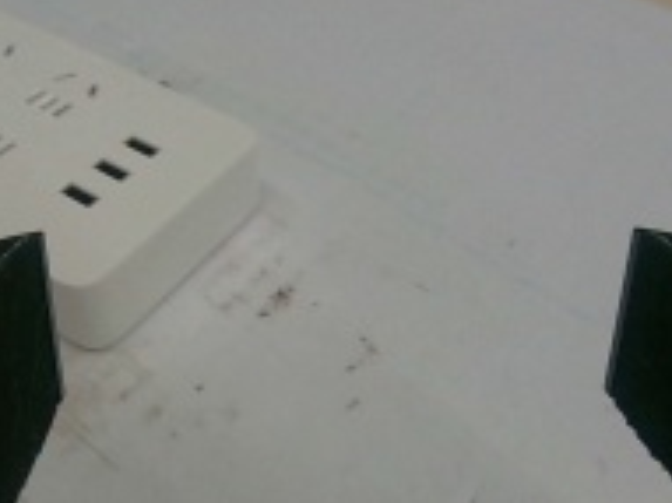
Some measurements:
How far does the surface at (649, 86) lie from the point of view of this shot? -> ~337 mm
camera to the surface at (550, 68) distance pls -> ~341 mm
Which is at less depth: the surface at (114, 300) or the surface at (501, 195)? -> the surface at (114, 300)
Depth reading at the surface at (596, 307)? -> ~251 mm
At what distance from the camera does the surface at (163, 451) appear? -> ~200 mm
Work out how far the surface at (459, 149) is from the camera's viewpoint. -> ~300 mm
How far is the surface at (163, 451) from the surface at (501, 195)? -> ~154 mm
